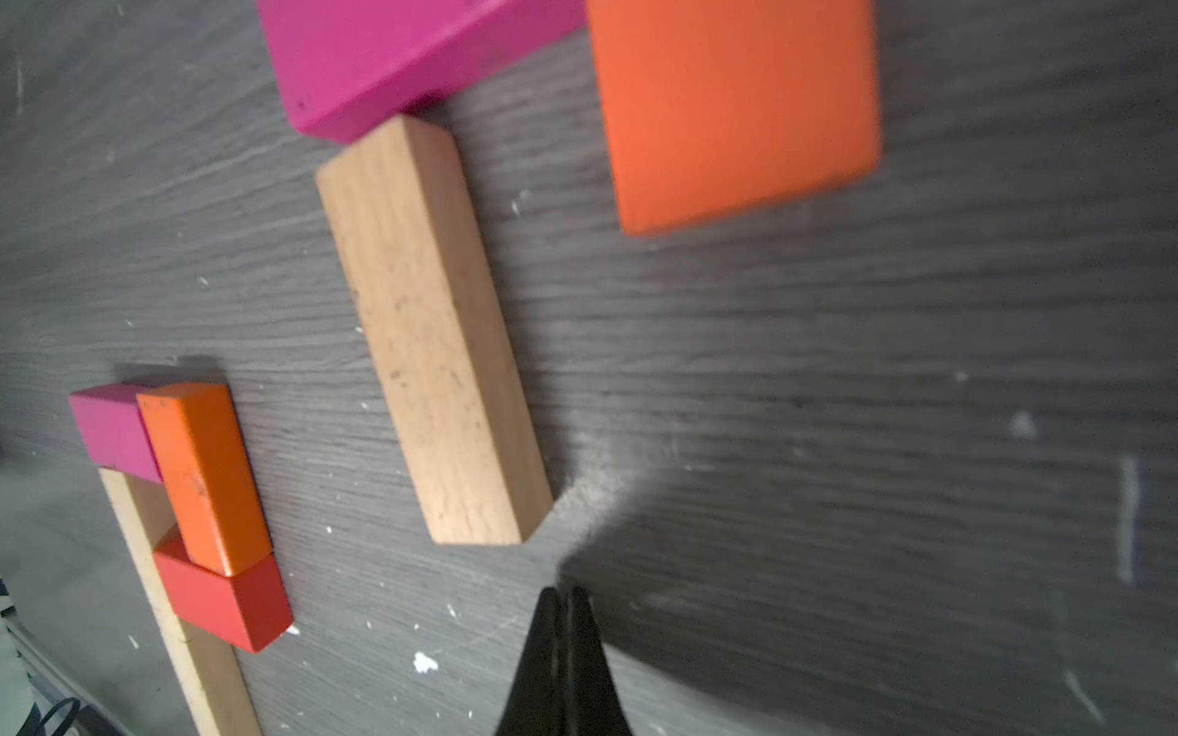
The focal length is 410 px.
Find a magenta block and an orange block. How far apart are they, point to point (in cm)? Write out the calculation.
Magenta block: at (104, 407), depth ≈ 14.9 cm
Orange block: at (190, 417), depth ≈ 12.7 cm
Offset in the image plane ≈ 5.1 cm
Depth offset = 14.9 − 12.7 = 2.2 cm
Straight-line distance = √(offset in the image plane² + depth offset²) = √(5.1² + 2.2²) = 5.6 cm
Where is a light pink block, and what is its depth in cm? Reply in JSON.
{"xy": [370, 59], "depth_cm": 6.6}
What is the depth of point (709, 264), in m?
0.065
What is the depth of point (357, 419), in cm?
11.2
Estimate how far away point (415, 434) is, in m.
0.082
